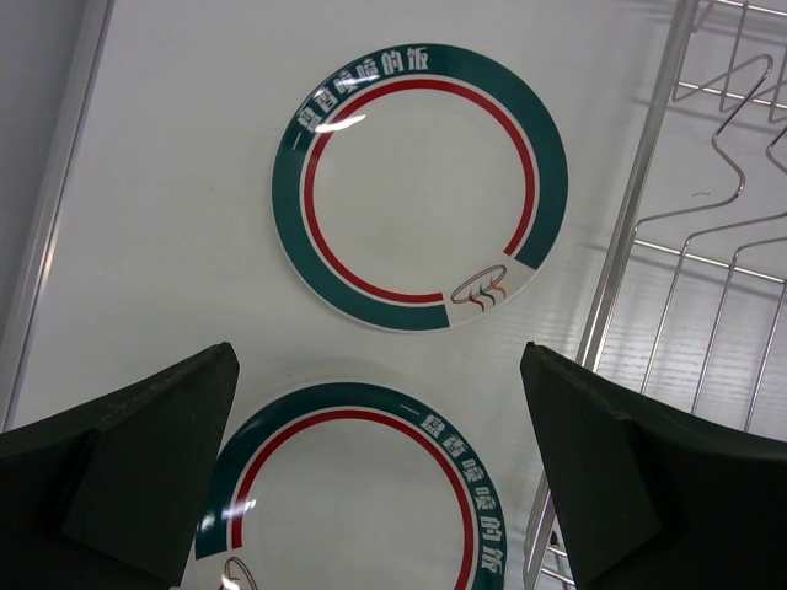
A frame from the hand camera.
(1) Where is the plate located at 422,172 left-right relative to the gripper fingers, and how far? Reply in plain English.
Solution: The sideways correction needed to align the end effector with the plate located at 422,172 is 0.026 m right.
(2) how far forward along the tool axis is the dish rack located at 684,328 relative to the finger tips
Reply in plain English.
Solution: The remaining forward travel before the fingers are even with the dish rack is 0.099 m.
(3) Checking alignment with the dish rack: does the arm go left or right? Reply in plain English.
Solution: In the photo, the dish rack is found to the right of the gripper.
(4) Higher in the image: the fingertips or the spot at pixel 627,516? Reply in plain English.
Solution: In the image, the fingertips appear higher than the spot at pixel 627,516.
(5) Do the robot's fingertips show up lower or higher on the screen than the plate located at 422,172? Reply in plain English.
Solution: The robot's fingertips are lower in the photo.
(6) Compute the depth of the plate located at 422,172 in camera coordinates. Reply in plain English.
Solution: The distance between the camera and the plate located at 422,172 comes out to 0.339 m.
